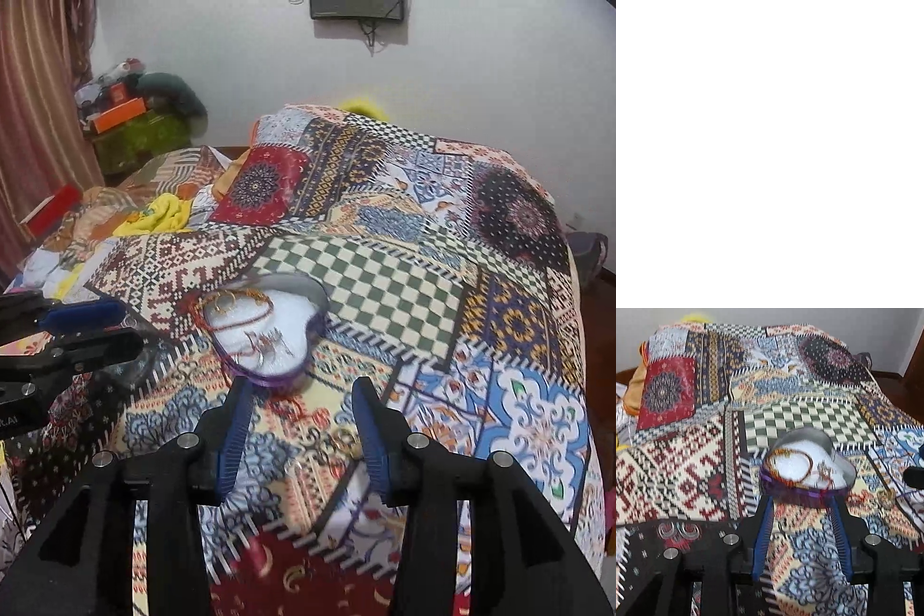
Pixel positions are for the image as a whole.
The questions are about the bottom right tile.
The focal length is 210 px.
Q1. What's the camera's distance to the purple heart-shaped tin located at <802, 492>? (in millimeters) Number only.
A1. 191

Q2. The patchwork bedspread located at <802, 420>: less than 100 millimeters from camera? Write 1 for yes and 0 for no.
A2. 0

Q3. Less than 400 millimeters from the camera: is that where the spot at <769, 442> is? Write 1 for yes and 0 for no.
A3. 1

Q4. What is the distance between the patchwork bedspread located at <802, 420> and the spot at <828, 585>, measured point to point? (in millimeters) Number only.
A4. 226

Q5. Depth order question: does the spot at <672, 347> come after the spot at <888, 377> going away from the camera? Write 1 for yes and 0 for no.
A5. 0

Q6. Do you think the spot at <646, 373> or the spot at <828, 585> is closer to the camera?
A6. spot at <828, 585>

